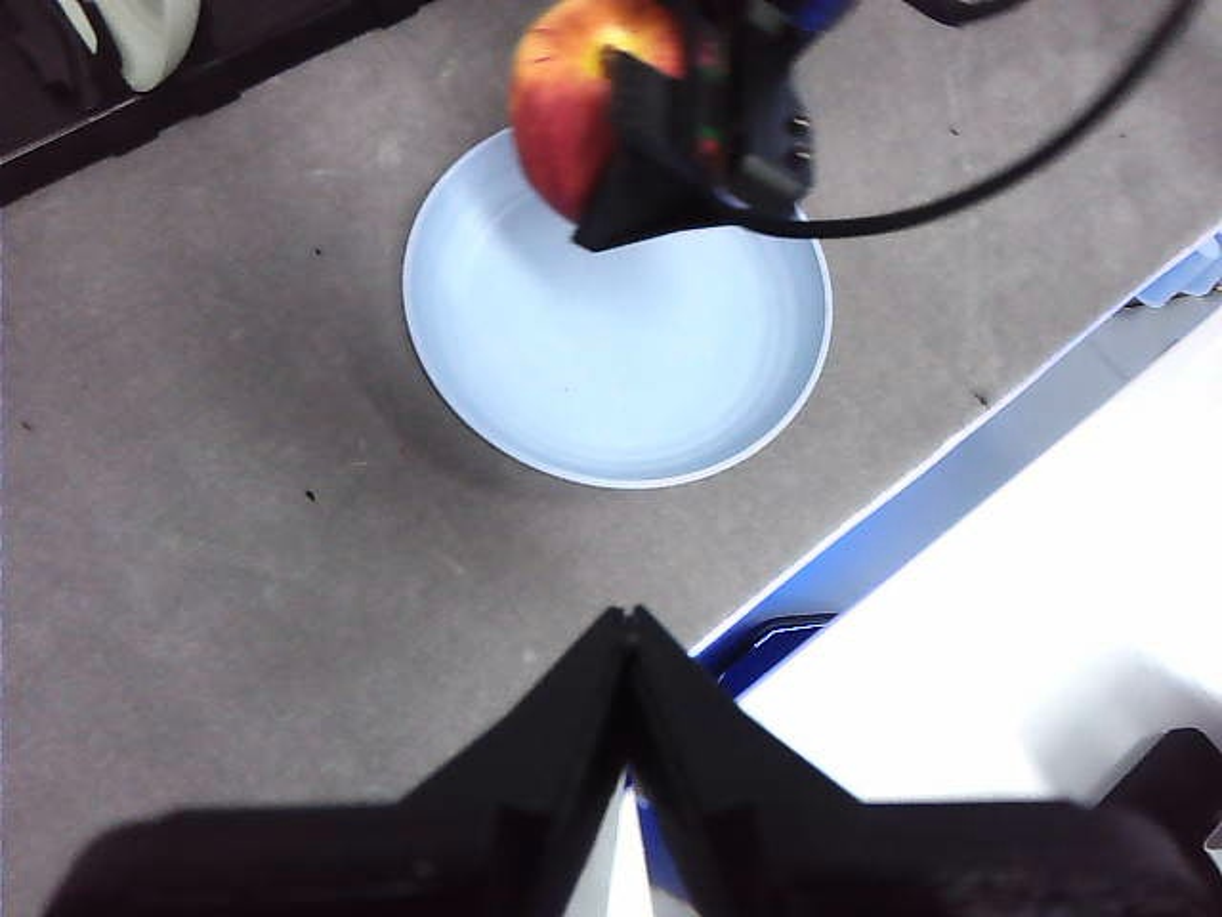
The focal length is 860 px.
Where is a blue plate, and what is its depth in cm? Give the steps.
Location: (642, 363)
Endpoints: (406, 257), (804, 402)
Size in the image = sqrt((804 - 406)**2 + (402 - 257)**2) = 424 px
Physical size ~ 19.4 cm
Depth = focal length * physical size / size in the image = 860 * 19.4 / 424 = 39.3 cm
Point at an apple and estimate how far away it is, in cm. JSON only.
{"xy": [562, 85], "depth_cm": 30.7}
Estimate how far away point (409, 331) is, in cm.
40.9
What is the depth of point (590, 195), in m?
0.318
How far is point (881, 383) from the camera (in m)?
0.428
